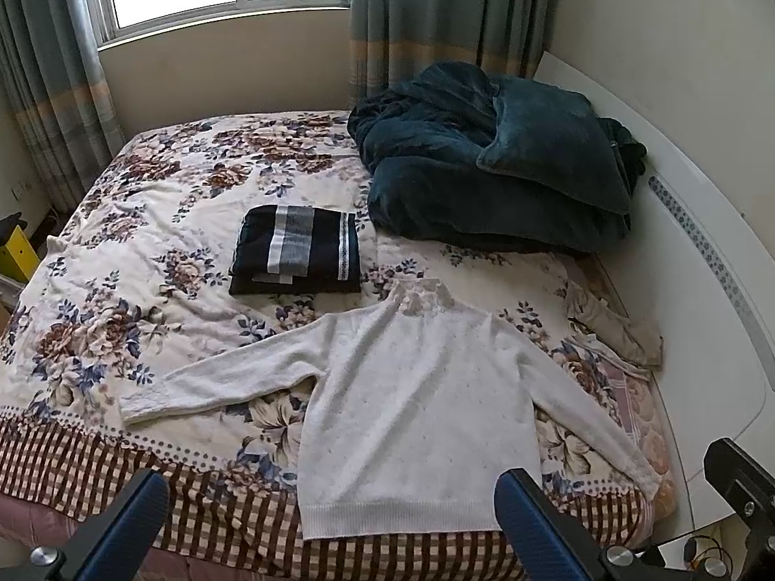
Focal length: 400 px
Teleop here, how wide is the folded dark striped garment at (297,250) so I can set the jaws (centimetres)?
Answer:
26.9 cm
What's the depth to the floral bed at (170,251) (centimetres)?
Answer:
92.8 cm
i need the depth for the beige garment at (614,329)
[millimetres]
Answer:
733 mm
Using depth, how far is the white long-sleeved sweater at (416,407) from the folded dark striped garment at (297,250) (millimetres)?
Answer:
404 mm
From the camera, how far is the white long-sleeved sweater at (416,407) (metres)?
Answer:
0.671 m
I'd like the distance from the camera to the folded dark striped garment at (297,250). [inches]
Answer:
32.2 in
